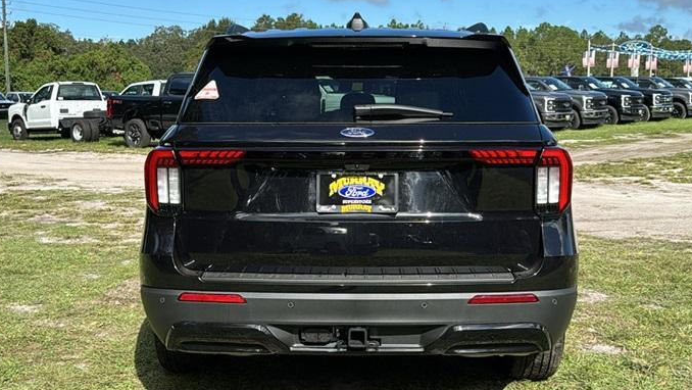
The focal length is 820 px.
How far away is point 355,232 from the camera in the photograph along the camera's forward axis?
338 cm

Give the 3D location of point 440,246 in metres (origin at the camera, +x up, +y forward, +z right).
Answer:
(-0.21, 3.39, 0.39)

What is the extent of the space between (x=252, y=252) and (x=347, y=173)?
1.70 feet

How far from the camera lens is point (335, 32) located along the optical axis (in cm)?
383

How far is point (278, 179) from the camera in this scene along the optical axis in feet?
11.2

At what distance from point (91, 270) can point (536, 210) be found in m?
4.41

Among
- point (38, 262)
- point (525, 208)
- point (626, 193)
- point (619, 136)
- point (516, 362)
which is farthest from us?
point (619, 136)

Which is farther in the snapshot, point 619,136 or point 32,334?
point 619,136

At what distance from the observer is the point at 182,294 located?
3.48 meters

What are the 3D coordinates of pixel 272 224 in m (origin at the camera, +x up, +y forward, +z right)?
(-0.12, 3.40, -0.31)

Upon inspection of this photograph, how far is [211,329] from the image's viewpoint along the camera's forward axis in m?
3.47

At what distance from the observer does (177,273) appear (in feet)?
11.4

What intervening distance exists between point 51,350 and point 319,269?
2107 mm

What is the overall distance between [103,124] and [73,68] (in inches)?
2335

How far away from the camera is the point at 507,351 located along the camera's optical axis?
3488 mm

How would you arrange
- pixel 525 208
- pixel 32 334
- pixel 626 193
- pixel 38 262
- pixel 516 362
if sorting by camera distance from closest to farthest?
pixel 525 208, pixel 516 362, pixel 32 334, pixel 38 262, pixel 626 193

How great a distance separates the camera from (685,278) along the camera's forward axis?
6288 mm

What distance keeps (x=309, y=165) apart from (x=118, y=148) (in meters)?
18.7

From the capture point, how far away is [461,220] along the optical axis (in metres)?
3.38

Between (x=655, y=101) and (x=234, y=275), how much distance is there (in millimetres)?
30713

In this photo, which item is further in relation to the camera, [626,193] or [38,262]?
[626,193]

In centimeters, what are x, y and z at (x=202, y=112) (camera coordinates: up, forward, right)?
(37, 366, -64)

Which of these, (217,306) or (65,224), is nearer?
(217,306)
